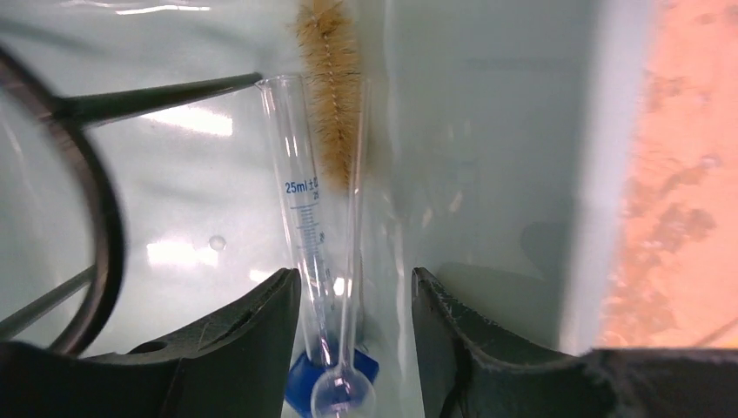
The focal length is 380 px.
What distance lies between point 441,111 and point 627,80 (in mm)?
123

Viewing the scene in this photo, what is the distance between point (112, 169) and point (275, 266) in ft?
0.301

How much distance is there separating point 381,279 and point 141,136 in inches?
5.88

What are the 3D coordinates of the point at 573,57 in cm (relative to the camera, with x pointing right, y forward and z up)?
(11.5, 21.4, 9.0)

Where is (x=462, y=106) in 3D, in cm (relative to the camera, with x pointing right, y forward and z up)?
(4.9, 20.9, 5.9)

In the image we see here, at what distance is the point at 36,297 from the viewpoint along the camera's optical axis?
180 millimetres

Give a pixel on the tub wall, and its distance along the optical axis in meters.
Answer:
(601, 174), 0.245 meters

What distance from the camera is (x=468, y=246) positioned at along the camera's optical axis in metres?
0.240

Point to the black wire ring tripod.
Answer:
(104, 219)

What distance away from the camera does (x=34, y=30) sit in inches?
6.03

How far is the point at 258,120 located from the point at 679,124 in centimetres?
26.8

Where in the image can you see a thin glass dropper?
[344, 396]

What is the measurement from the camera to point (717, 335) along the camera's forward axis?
1.070 feet

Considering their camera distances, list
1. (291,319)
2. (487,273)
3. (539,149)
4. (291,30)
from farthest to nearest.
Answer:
(487,273) > (539,149) > (291,30) > (291,319)

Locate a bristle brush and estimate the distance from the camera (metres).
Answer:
(335, 97), 0.185 metres

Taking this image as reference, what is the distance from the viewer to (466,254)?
241mm

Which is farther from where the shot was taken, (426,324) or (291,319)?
(291,319)

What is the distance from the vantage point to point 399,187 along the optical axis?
0.707 feet

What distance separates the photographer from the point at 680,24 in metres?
0.223

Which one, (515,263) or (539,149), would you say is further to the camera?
(515,263)

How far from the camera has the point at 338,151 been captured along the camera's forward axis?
0.635 feet
